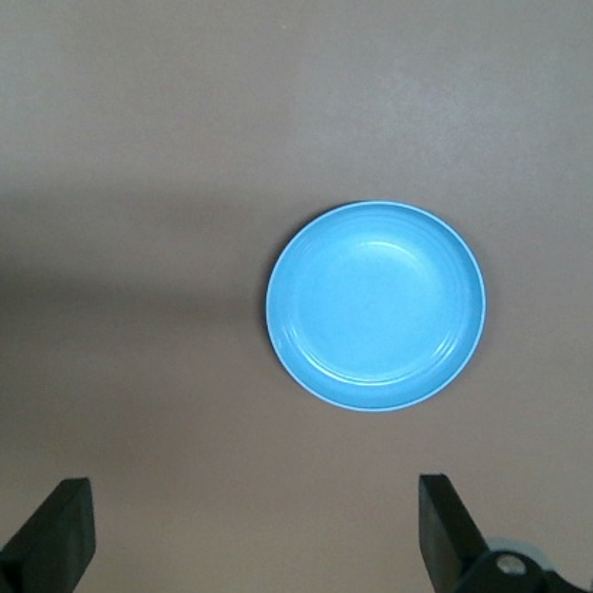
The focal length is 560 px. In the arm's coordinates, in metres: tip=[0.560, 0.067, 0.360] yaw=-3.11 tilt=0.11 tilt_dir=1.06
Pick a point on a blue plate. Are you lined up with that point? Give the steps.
Blue plate: at (374, 300)
Where the gripper would land: (299, 267)
Offset right in the image ≈ 0.069 m
Offset up in the image ≈ -0.033 m
Image right, in the arm's axes = (cos(yaw), sin(yaw)) = (cos(-3.11), sin(-3.11)) = (-1.000, -0.032)
Image up, in the arm's axes = (-sin(yaw), cos(yaw)) = (0.032, -1.000)
Move = offset right · image right + offset up · image up = 0.069 · (-1.000, -0.032) + (-0.033) · (0.032, -1.000) = (-0.070, 0.031) m
New position = tip + move = (0.560, 0.067) + (-0.070, 0.031) = (0.490, 0.098) m
Distance to move = √((-0.070)² + 0.031²) = 0.077 m
Lined up (within 0.02 m)? 0.077 ≥ 0.02, so no
